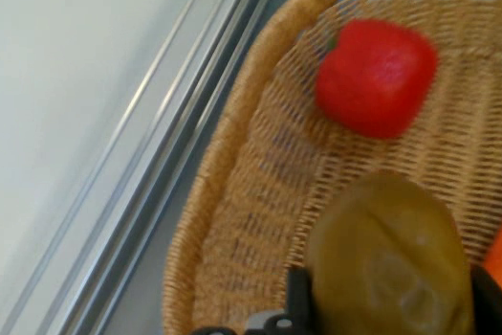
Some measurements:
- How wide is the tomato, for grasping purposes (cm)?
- 6.5 cm
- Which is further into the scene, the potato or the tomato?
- the tomato
